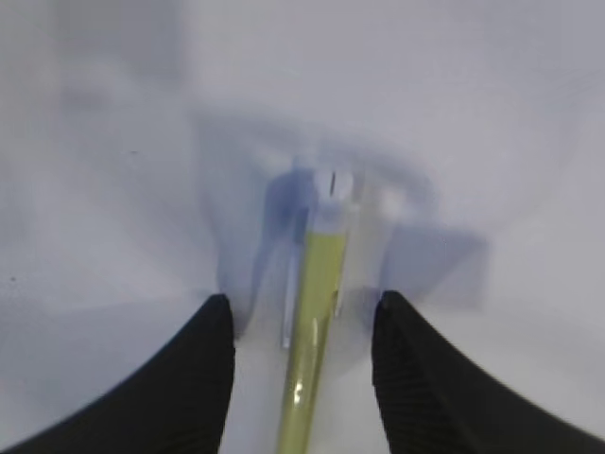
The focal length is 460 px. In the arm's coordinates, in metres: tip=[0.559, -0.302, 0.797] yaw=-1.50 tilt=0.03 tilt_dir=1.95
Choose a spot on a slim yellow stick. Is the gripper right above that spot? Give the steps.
Slim yellow stick: at (317, 331)
Spot straight below the gripper: (300, 306)
Gap right in the image ~ 0.004 m
Gap up in the image ~ -0.001 m
Image right, in the arm's axes = (cos(yaw), sin(yaw)) = (cos(-1.50), sin(-1.50)) = (0.071, -0.997)
Image up, in the arm's axes = (-sin(yaw), cos(yaw)) = (0.997, 0.071)
Move = gap right * image right + gap up * image up = 0.004 * (0.071, -0.997) + (-0.001) * (0.997, 0.071) = (-0.001, -0.004) m
Goal = tip + move = (0.559, -0.302) + (-0.001, -0.004) = (0.558, -0.306) m
Distance to move = sqrt((-0.001)**2 + (-0.004)**2) = 0.004 m
Lined up (within 0.02 m)? 0.004 < 0.02, so yes
